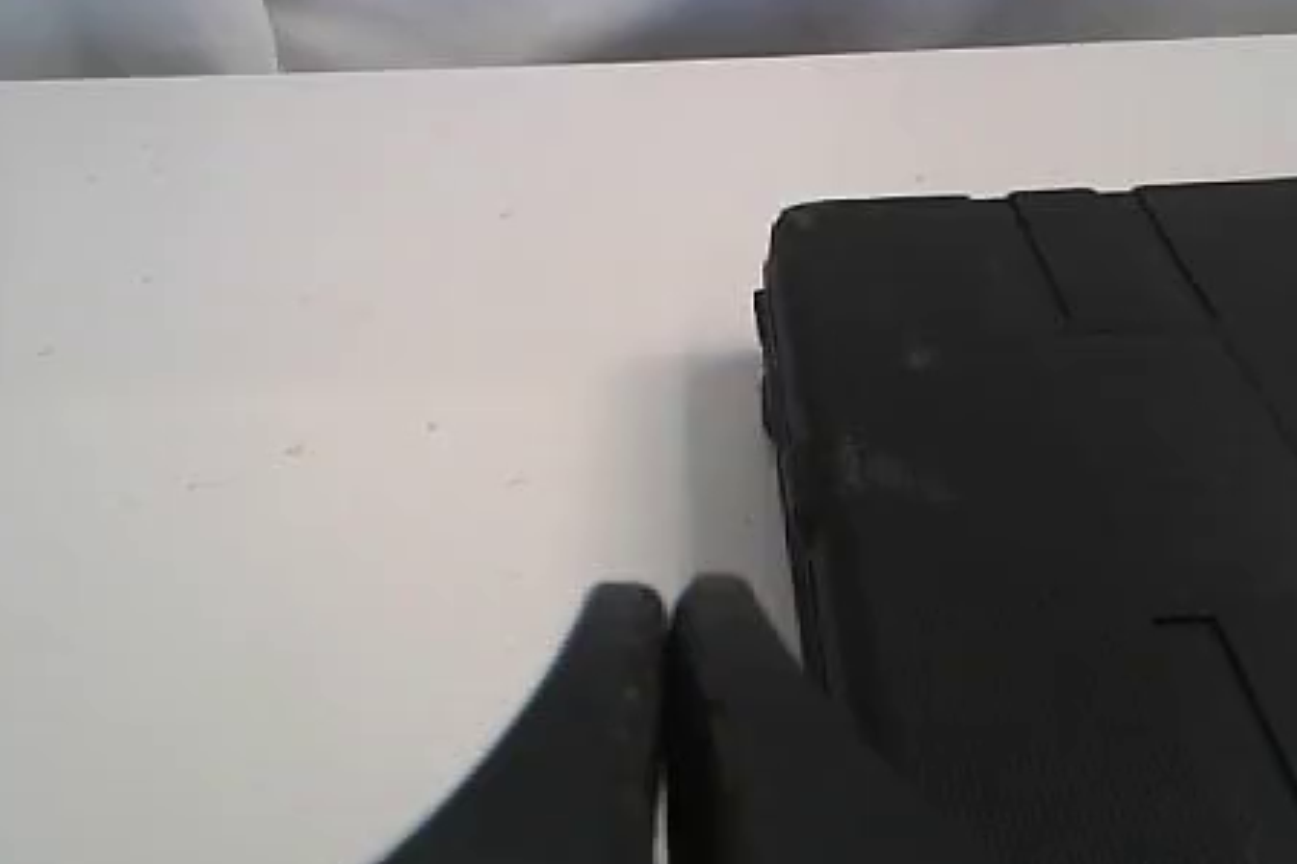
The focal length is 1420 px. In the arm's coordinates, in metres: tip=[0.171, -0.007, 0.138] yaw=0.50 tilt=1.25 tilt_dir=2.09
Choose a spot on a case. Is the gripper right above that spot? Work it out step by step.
Case: pixel (1185, 596)
Spot straight below the gripper: below the image
Gap right in the image ~ 0.097 m
Gap up in the image ~ 0.115 m
Image right, in the arm's axes = (cos(yaw), sin(yaw)) = (cos(0.50), sin(0.50)) = (0.878, 0.479)
Image up, in the arm's axes = (-sin(yaw), cos(yaw)) = (-0.479, 0.878)
Move = gap right * image right + gap up * image up = 0.097 * (0.878, 0.479) + 0.115 * (-0.479, 0.878) = (0.030, 0.147) m
Target = tip + move = (0.171, -0.007) + (0.030, 0.147) = (0.201, 0.140) m
Distance to move = sqrt(0.030**2 + 0.147**2) = 0.150 m
Lined up (within 0.02 m)? 0.150 >= 0.02, so no
